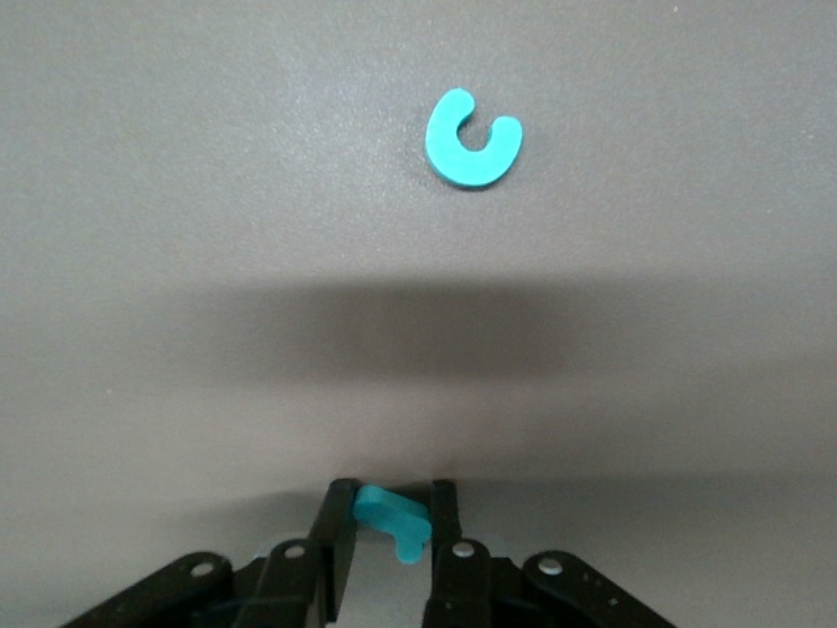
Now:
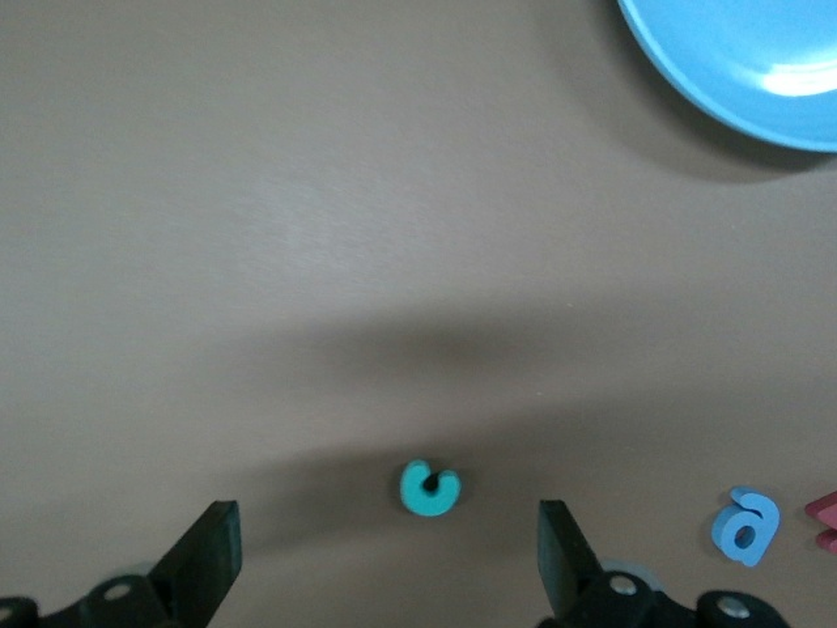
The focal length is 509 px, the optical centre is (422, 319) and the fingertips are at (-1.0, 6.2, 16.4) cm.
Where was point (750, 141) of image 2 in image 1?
out of view
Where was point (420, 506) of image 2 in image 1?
[457, 168]
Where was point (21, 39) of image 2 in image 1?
out of view
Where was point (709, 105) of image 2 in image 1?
out of view
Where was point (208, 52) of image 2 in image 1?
out of view
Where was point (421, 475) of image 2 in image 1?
[461, 114]
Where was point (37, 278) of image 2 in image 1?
out of view
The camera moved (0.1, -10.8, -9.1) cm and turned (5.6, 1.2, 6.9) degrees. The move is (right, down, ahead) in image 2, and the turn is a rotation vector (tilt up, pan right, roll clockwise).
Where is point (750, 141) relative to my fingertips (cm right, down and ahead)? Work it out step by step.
Same point in image 1: out of view, so can't triangulate
Depth by eye ≈ 22.8 cm
Right of the camera ≈ 14.9 cm
Down from the camera ≈ -8.1 cm
From the fingertips = (right, down, depth) - fingertips = (14.9, -8.1, 22.8) - (-1.0, 6.2, 16.4) = (15.9, -14.3, 6.4) cm
Between the fingers? no
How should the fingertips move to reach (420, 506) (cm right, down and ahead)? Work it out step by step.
Same point in image 1: (457, 168)
Lens distortion: small
Without the rotation = (457, 168) rotated by (-5.6, -1.2, -6.9) degrees = (431, 218)
Disparity in y = 218 - 506 = -288 px
Pixels from centre = 218 - 319 = -101 px
Depth = (focal length · move down - pixels from centre · move ahead) / disparity = (509 · (-10.8) - (-101) · (-9.1)) / (-288) = (-5497.2 - 919.1) / (-288) = -6416.3 / (-288) = 22.3 cm
Right of the camera = (x - centre x) · depth / focal length = (420 - 422) · 22.3 / 509 = -0.1 cm
Down from the camera = (y - centre y) · depth / focal length = (506 - 319) · 22.3 / 509 = 8.2 cm
From the fingertips = (right, down, depth) - fingertips = (-0.1, 8.2, 22.3) - (-1.0, 6.2, 16.4) = (0.9, 2.0, 5.9) cm
Between the fingers? no
